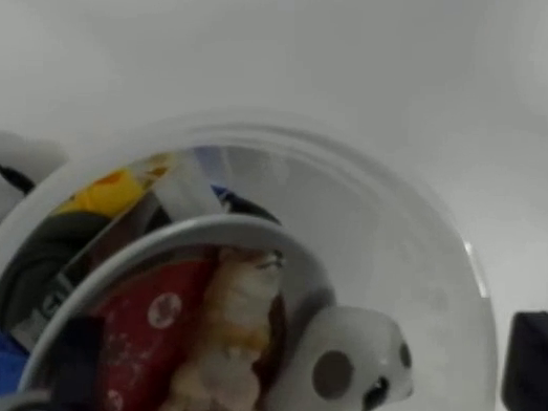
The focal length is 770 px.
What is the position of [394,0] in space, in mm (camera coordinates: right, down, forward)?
(34, -60, 237)

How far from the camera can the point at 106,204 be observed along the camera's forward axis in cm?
18.1

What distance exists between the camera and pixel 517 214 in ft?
0.861

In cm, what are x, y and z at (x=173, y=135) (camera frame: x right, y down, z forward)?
(-2.8, -1.9, 20.9)

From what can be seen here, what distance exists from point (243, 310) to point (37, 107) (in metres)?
0.077

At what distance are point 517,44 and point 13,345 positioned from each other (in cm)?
17.8

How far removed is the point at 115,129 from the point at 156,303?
5.4cm

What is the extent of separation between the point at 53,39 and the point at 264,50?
0.060 m

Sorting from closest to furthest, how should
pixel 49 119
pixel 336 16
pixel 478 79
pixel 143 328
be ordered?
pixel 143 328 → pixel 49 119 → pixel 336 16 → pixel 478 79

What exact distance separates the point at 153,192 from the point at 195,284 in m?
0.025

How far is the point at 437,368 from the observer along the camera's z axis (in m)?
0.241

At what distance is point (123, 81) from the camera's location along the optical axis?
20.7 cm

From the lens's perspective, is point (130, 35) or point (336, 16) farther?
point (336, 16)

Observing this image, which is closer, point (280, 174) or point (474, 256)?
point (280, 174)

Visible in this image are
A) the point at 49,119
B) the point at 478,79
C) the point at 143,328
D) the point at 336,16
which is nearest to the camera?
the point at 143,328

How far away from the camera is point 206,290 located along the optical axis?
0.188 metres

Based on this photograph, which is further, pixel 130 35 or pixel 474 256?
pixel 474 256

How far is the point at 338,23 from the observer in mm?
231

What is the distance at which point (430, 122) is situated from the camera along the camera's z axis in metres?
0.246

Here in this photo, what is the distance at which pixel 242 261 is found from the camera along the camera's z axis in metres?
0.191

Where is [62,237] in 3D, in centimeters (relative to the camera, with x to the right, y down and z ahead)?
(-5.2, 0.8, 18.2)

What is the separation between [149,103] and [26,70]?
0.034 meters

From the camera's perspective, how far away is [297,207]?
0.732 ft
